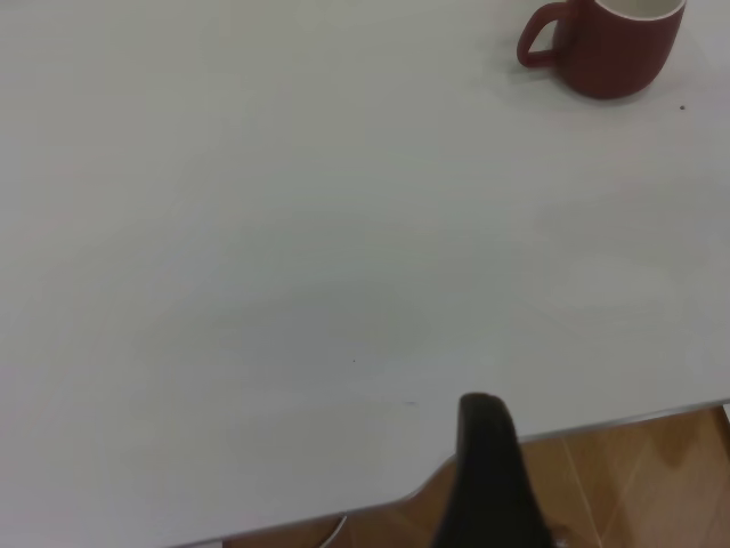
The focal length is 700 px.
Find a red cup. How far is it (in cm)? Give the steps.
Pixel: (603, 43)
Edge pixels: (517, 50), (670, 50)
Apparent size = 670 − 517 = 153 px
Actual size ≈ 11.7 cm
Depth = focal length × actual size / apparent size = 700 × 11.7 / 153 = 53.5 cm
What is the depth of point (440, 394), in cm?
48.4
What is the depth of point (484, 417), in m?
0.114
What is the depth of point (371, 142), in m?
0.574
